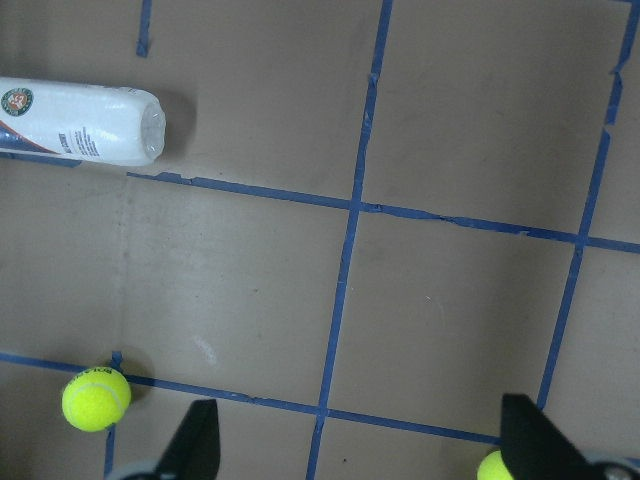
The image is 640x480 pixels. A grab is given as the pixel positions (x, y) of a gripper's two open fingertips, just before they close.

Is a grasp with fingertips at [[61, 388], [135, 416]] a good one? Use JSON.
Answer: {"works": true}

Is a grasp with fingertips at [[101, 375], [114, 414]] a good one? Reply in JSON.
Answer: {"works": false, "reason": "too_narrow"}

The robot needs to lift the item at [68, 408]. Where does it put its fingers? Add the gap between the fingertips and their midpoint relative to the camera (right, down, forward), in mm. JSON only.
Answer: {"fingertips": [[71, 368], [127, 425]], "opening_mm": 88, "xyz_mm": [-250, 177, 510]}

